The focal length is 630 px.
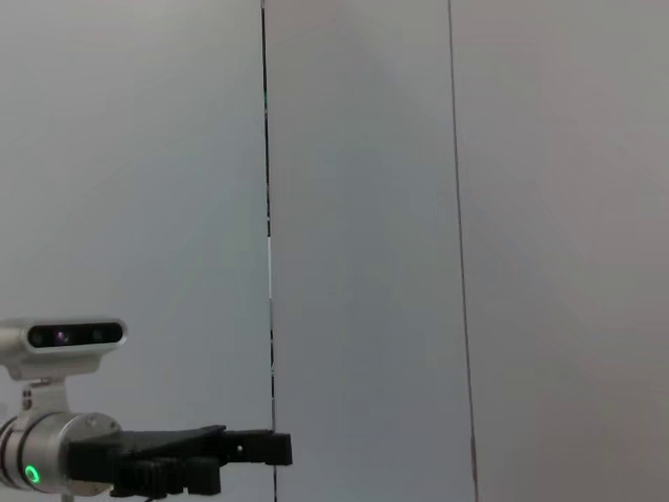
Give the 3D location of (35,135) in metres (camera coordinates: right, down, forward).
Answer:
(-0.410, -0.157, 0.856)

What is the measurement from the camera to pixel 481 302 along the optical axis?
0.716 m

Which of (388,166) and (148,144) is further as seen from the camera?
(148,144)

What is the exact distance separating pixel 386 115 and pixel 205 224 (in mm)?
333

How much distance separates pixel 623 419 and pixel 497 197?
0.262m

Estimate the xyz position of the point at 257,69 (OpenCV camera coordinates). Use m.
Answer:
(-0.140, -0.307, 1.066)

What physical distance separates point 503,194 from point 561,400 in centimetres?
22.5

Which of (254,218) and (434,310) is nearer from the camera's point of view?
(434,310)

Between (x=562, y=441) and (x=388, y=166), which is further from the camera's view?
(x=388, y=166)

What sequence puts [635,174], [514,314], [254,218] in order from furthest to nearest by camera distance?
[254,218] → [514,314] → [635,174]

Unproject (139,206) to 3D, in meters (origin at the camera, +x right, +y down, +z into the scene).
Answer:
(-0.294, -0.067, 0.926)

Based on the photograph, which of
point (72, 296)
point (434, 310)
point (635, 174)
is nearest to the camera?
point (635, 174)

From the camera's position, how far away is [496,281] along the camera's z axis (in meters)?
0.702

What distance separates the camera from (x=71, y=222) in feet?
2.859

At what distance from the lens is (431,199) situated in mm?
781

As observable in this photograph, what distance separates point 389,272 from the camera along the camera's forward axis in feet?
2.728

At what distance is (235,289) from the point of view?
1.001 metres

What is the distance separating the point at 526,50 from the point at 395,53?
20.2 cm

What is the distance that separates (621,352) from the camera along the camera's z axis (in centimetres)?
58.9

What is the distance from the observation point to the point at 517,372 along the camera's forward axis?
673 millimetres

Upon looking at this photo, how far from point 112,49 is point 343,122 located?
1.156 feet

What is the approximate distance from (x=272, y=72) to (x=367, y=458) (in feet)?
2.084

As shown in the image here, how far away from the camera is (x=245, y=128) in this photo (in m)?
1.040
